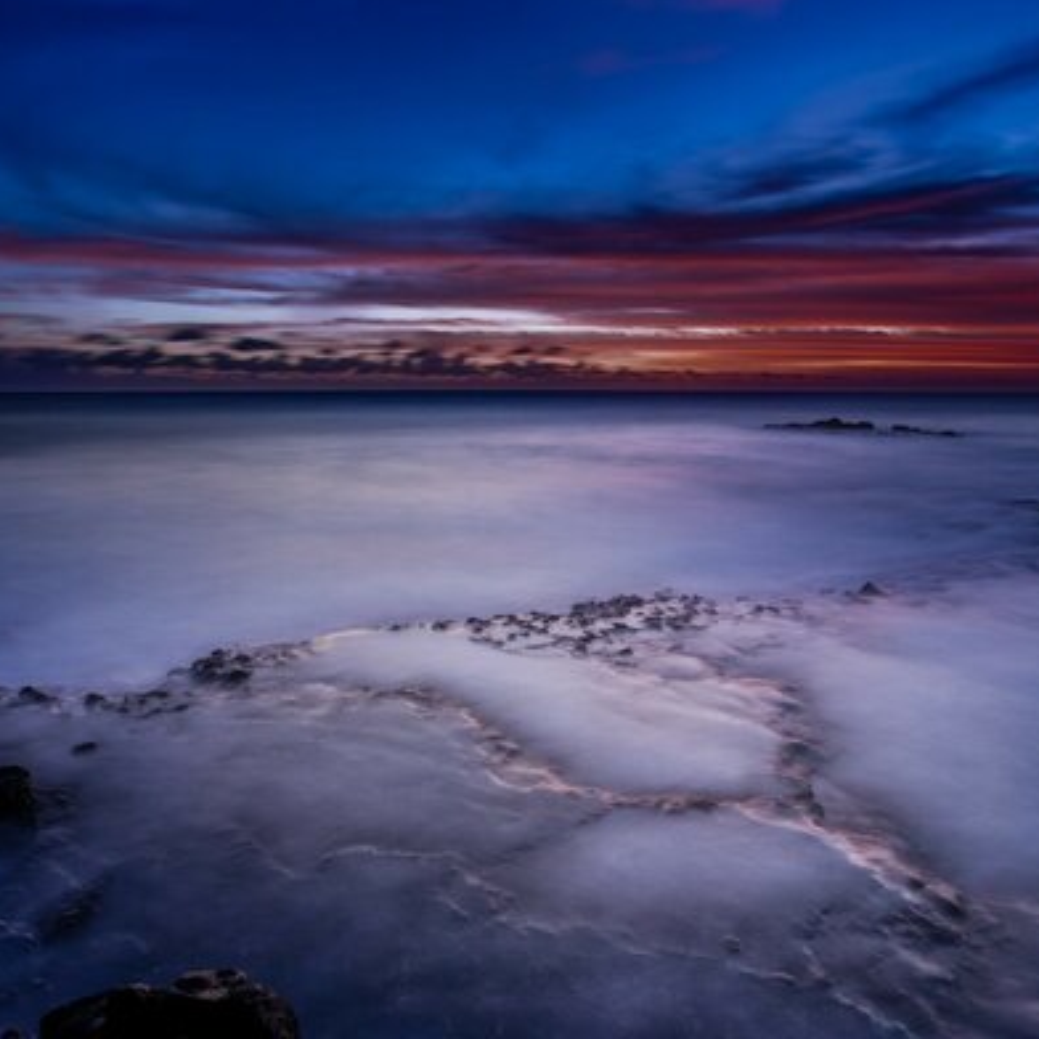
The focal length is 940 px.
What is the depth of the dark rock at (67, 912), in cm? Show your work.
Endpoints: (41, 940), (104, 887)
Physical span ≈ 35.2 cm
Span in the image = √((104 - 41)² + (940 - 887)²) = 82 px
Distance from the camera = focal length · physical span / span in the image = 940 · 35.2 / 82 = 403.5 cm
